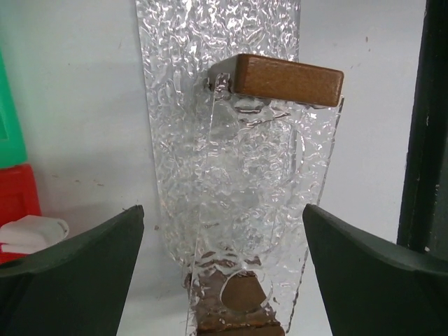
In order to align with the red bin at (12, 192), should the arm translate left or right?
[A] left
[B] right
A
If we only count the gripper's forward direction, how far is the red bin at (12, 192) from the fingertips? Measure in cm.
1.0cm.
